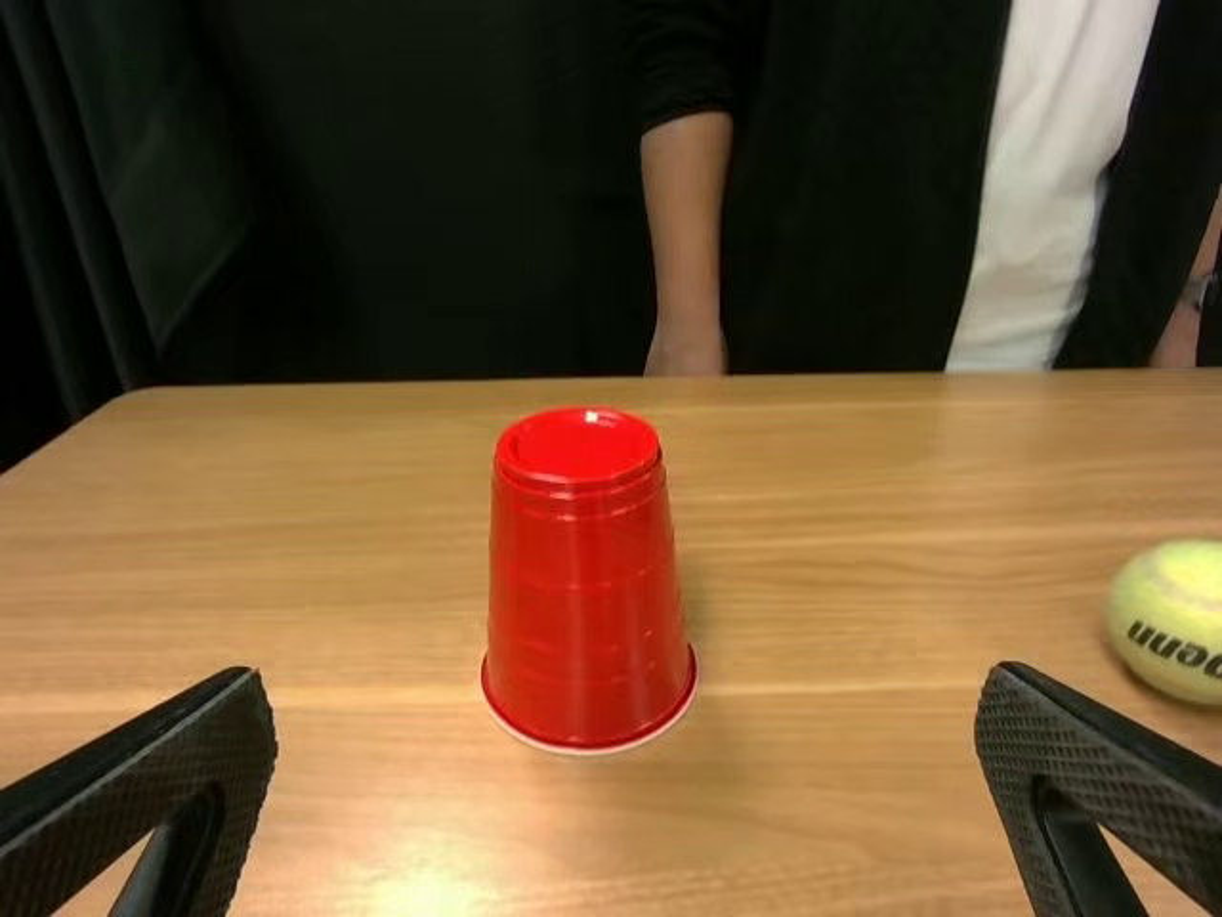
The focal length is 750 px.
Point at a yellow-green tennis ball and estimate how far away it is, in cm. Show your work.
Position in the image: (1173, 619)
Edges: (1162, 543), (1162, 692)
Span in the image = 692 - 543 = 149 px
Real span: about 6.0 cm
Depth = focal length * real span / span in the image = 750 * 6.0 / 149 = 30.2 cm
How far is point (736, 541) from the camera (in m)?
0.42
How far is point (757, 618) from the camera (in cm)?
36.2
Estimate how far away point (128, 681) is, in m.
0.33
